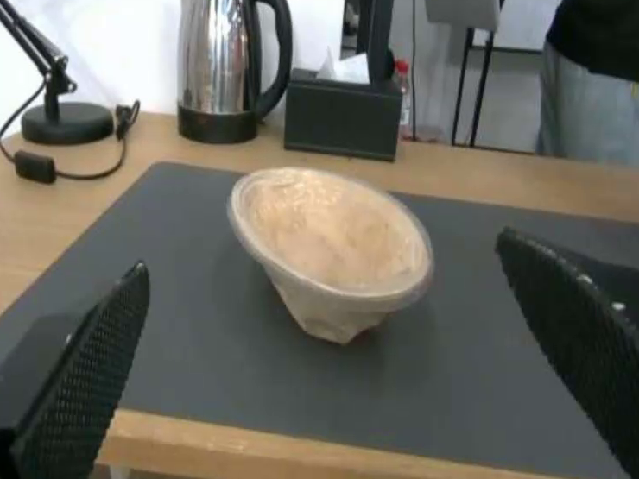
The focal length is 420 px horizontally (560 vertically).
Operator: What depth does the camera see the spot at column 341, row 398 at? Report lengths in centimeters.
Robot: 28.4 centimeters
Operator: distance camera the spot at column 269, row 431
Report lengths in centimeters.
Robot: 25.3 centimeters
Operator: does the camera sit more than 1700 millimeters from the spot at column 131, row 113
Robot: no
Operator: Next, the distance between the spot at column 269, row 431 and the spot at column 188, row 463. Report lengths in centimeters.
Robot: 4.8 centimeters
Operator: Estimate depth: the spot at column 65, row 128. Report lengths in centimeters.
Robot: 63.1 centimeters
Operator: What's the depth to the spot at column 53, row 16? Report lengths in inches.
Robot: 31.4 inches
